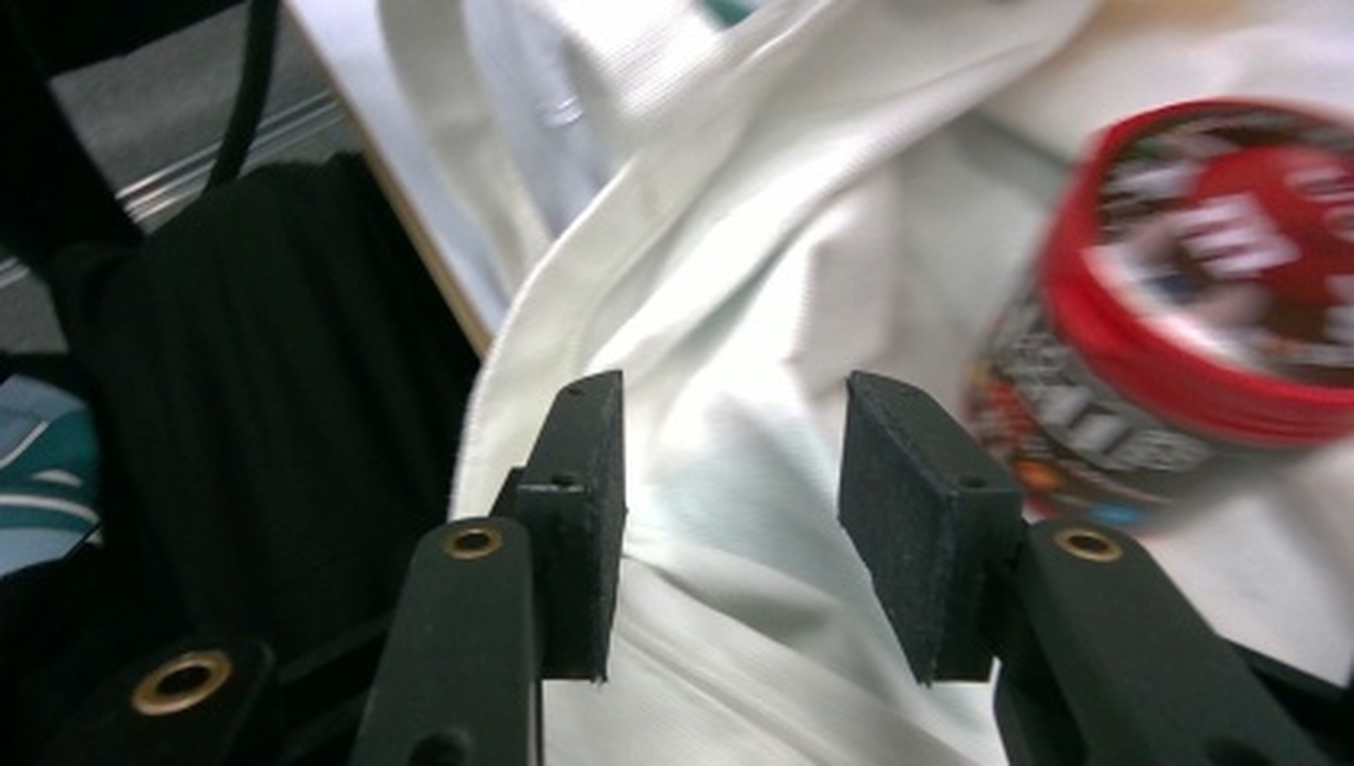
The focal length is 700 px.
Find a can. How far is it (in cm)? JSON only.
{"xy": [1215, 301], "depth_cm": 10.6}
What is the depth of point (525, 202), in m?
0.226
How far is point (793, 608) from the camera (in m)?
0.134
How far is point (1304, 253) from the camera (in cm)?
10.7
